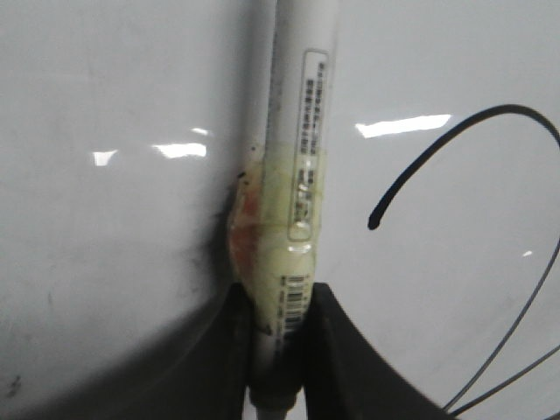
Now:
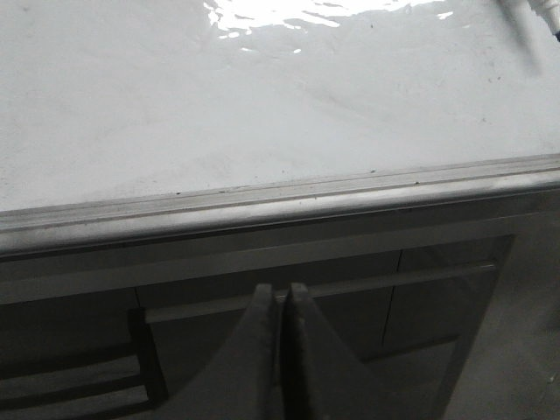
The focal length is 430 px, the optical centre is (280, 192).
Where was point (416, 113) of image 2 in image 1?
out of view
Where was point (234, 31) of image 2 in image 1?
out of view
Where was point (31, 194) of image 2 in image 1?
out of view
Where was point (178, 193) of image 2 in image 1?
out of view
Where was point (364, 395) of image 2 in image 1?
on the gripper
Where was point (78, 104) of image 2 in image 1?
out of view
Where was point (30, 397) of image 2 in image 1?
out of view
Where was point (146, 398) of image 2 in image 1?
out of view
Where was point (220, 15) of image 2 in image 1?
out of view
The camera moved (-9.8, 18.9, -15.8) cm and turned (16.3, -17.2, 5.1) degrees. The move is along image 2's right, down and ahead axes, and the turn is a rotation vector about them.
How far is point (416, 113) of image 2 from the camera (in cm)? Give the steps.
In image 1: out of view, so can't triangulate
Estimated depth ≈ 24.8 cm
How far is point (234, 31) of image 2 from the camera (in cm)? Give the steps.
In image 1: out of view, so can't triangulate
Estimated depth ≈ 23.2 cm
